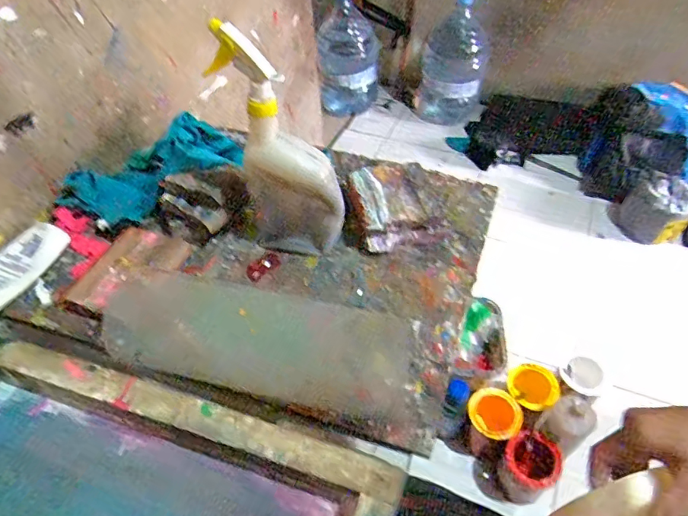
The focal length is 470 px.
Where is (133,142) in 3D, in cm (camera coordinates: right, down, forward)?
(-32.9, -18.2, 76.1)

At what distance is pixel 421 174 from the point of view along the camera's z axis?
66.7 cm

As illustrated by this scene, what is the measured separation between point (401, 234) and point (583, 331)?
50.22 inches

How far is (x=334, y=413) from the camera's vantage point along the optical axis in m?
0.48

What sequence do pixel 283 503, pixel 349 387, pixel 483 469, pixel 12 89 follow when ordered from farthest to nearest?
pixel 483 469 > pixel 12 89 > pixel 349 387 > pixel 283 503

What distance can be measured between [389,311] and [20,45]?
0.54 meters

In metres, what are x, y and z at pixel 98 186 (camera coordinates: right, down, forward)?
(-0.337, -0.098, 0.669)

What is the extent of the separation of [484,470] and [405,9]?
4.849 feet

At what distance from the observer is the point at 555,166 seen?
1612mm

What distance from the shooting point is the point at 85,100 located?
669mm

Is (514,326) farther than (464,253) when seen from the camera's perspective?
Yes

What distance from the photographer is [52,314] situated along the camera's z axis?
1.860ft

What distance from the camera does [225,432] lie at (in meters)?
0.44

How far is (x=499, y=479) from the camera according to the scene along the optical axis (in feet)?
3.36

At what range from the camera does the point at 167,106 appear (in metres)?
0.80

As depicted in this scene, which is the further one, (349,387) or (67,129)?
(67,129)

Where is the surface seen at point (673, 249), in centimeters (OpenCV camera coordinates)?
(97.9, -2.6, 136.6)

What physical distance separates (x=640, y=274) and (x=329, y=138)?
114.1cm

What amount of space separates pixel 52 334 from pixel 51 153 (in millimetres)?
249

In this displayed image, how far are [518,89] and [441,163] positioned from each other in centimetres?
43.4

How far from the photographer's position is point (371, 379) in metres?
0.50

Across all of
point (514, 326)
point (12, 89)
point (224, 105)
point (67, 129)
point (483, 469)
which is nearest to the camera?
point (12, 89)

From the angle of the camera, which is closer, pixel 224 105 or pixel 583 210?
pixel 224 105
